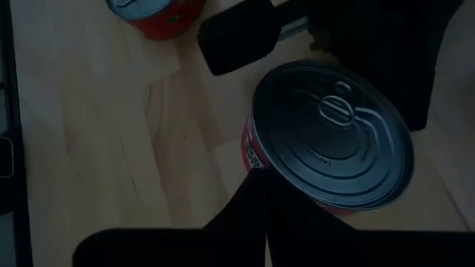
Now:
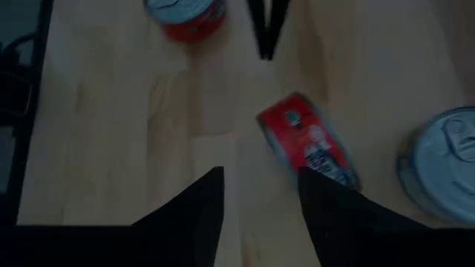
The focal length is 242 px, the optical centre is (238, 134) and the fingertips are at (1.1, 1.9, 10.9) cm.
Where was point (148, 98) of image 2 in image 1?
[145, 115]
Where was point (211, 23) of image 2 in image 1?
[193, 3]
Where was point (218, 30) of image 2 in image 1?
[204, 11]
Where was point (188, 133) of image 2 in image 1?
[205, 145]
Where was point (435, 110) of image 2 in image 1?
out of view
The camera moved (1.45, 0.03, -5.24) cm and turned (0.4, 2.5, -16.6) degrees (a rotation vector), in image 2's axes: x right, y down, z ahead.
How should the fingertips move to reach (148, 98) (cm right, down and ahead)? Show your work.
Match in image 1: (145, 115)
Lens distortion: small
With the camera's turn undone = (145, 115) rotated by (-0.4, -2.5, 16.6) degrees = (142, 89)
Disparity in y = 89 - 98 = -9 px, too small to triangulate
Depth by eye ≈ 26.4 cm
Right of the camera = (x - centre x) × depth / focal length = (148 - 238) × 26.4 / 242 = -9.8 cm
Down from the camera = (y - centre y) × depth / focal length = (98 - 134) × 26.4 / 242 = -3.9 cm
From the fingertips = (right, down, depth) - fingertips = (-9.8, -3.9, 26.4) - (1.1, 1.9, 10.9) = (-10.9, -5.8, 15.5) cm
Would closing now pinch that exact spot? no
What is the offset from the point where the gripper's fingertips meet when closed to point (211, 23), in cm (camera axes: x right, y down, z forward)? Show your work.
Match in image 1: (193, 3)
Lens distortion: small
With the camera's turn undone = (193, 3) rotated by (-0.4, -2.5, 16.6) degrees = (222, -4)
Disparity in y = -4 - 23 = -27 px
Pixels from centre = -4 - 134 = -138 px
Depth = (focal length × move down - pixels from centre × move ahead) / disparity = (242 × 0.03 - (-138) × (-5.24)) / (-27) = (7.26 - 723.12) / (-27) = -715.86 / (-27) = 26.5 cm
Right of the camera ≈ -3.0 cm
Down from the camera ≈ -12.3 cm
From the fingertips = (right, down, depth) - fingertips = (-3.0, -12.3, 26.5) - (1.1, 1.9, 10.9) = (-4.1, -14.2, 15.6) cm
Would closing now pinch that exact spot? no
